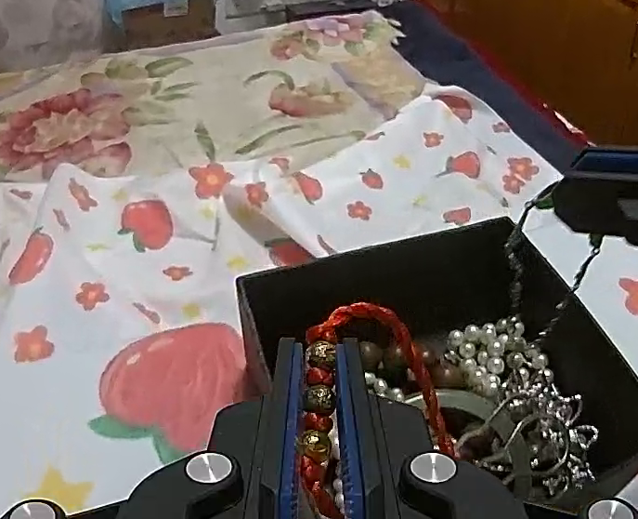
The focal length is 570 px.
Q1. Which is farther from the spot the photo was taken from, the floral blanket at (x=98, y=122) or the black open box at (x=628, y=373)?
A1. floral blanket

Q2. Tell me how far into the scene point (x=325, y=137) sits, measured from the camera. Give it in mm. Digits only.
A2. 932

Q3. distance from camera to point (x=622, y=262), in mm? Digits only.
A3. 313

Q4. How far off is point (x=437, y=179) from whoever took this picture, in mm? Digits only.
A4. 792

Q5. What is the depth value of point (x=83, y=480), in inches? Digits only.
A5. 8.5

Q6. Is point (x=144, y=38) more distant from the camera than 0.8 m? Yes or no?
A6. yes

